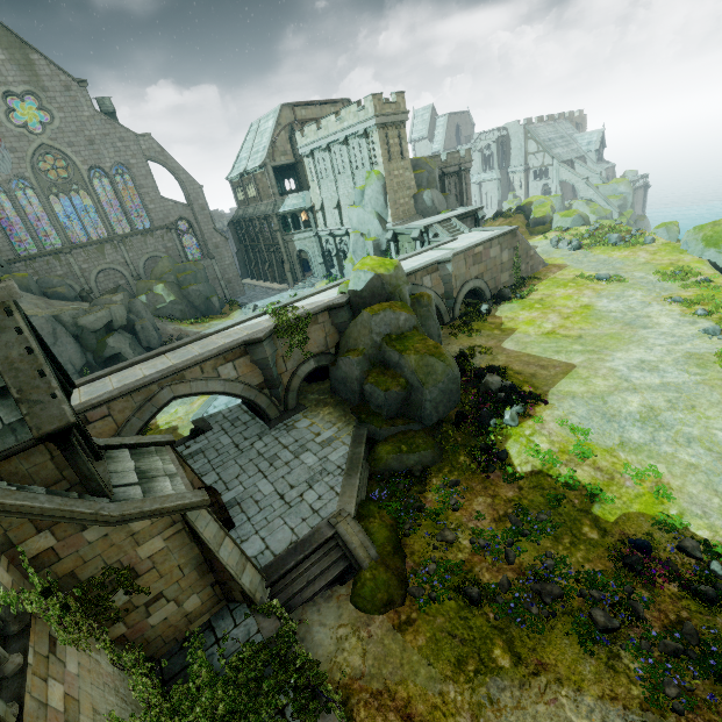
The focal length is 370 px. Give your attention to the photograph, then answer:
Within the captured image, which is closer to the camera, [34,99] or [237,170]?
[34,99]

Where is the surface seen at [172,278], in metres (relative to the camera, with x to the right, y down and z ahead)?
(-21.66, -9.55, 42.88)

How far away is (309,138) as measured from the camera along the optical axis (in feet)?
132

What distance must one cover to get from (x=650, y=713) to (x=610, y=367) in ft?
45.2

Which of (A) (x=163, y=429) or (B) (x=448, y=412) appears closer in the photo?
(B) (x=448, y=412)

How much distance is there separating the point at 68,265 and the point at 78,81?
17906 mm

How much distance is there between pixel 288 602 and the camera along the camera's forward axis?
39.6 feet

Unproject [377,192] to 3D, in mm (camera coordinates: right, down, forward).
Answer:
(1535, -15840, 34676)

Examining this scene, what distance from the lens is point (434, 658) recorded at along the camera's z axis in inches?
402

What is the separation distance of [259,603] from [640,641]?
34.0ft

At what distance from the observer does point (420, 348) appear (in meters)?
17.5

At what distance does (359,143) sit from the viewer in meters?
35.3

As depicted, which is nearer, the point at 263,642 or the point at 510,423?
the point at 263,642

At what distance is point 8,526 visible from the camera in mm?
7808

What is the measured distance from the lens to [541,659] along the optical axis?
969 centimetres

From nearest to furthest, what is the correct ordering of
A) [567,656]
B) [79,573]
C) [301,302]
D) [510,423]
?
[79,573], [567,656], [510,423], [301,302]

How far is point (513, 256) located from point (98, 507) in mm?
31526

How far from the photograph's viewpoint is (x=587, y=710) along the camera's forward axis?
341 inches

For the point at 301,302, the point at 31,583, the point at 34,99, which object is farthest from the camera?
the point at 34,99

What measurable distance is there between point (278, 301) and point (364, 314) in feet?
22.6

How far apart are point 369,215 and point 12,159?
3411cm

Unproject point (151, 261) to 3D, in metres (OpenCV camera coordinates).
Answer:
(-24.67, -11.84, 43.94)

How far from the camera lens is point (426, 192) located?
120 ft
